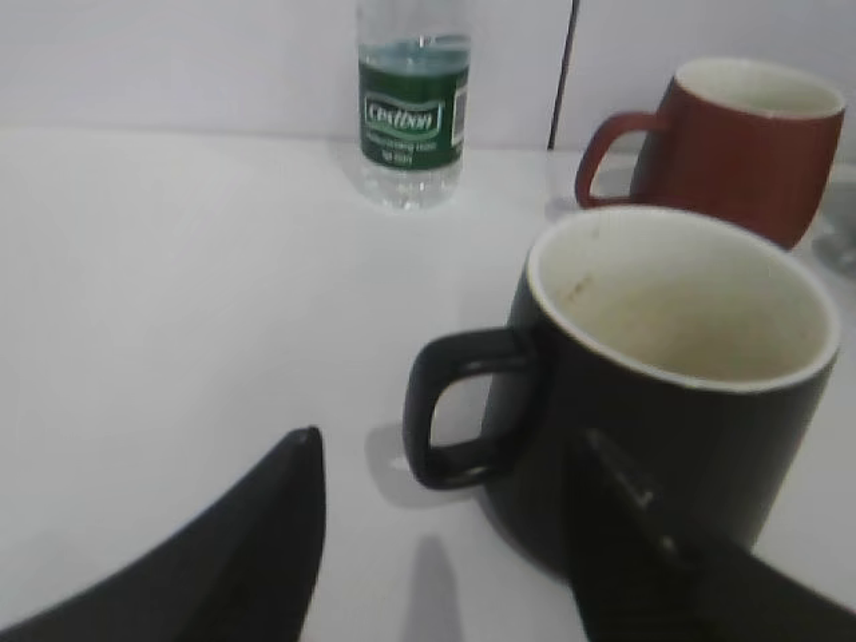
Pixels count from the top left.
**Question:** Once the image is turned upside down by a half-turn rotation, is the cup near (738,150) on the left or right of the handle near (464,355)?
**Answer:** Left

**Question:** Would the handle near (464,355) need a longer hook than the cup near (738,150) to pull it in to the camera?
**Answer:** No

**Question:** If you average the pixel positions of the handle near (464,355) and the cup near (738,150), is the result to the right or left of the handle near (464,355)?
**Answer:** Right

